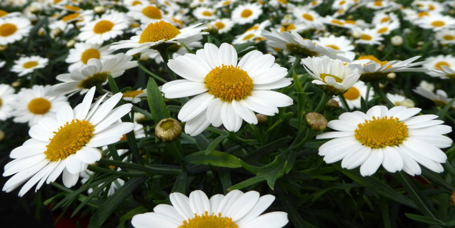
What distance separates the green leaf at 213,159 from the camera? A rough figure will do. 112mm.
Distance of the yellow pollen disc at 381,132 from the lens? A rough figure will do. 101mm.
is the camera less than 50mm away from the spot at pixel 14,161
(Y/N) N.
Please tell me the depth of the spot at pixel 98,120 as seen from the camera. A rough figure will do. 106mm.
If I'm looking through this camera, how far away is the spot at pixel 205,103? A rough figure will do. 102mm.
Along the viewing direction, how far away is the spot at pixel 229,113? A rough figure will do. 101mm.
